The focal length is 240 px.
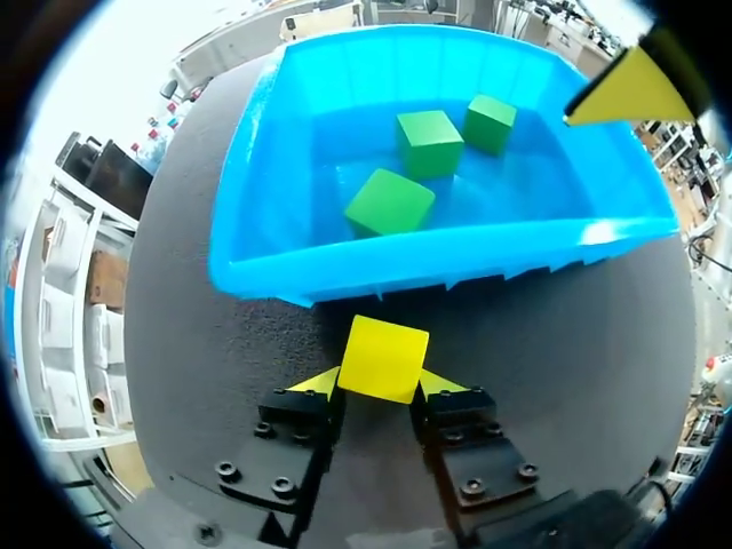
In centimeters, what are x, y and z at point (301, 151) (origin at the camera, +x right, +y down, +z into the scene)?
(-4.4, -7.5, 12.2)

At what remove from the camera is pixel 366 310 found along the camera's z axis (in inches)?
4.85

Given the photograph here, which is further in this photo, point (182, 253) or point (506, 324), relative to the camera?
point (182, 253)

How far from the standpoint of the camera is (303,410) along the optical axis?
0.070 meters

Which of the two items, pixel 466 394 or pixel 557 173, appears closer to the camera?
pixel 466 394

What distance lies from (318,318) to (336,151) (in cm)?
10.7

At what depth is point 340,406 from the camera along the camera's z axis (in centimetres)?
9.6

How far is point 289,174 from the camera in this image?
0.104m

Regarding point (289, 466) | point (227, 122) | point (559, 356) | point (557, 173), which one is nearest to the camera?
point (289, 466)

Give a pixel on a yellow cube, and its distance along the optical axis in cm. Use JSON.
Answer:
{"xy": [383, 358], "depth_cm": 8.7}

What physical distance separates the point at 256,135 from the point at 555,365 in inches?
7.36

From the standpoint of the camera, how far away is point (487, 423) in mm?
64

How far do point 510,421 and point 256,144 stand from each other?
0.584ft

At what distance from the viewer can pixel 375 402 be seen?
4.39 inches

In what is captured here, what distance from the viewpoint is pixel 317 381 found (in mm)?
92

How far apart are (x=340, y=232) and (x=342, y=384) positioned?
0.255 ft

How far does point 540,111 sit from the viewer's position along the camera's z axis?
140 mm

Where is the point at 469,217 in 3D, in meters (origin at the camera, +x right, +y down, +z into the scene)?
(0.052, -0.035, 0.125)
